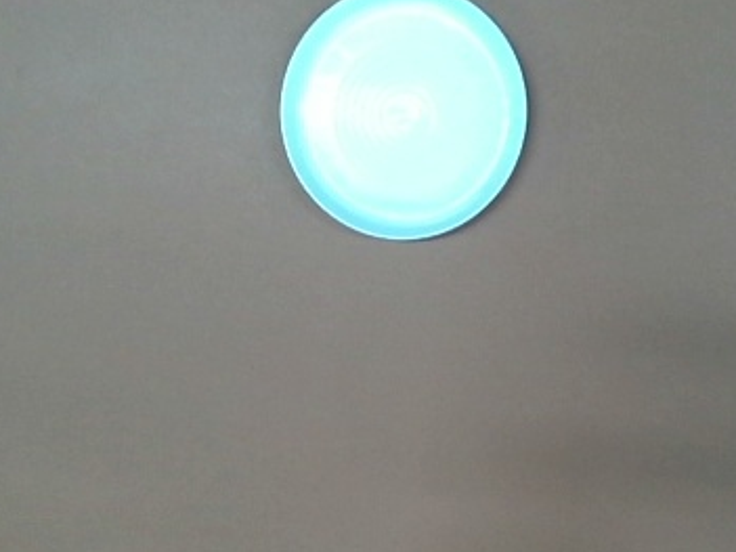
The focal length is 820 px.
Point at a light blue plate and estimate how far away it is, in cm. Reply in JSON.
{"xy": [405, 99], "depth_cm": 61.1}
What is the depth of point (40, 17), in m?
0.627
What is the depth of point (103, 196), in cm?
65.4
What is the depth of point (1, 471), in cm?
71.6
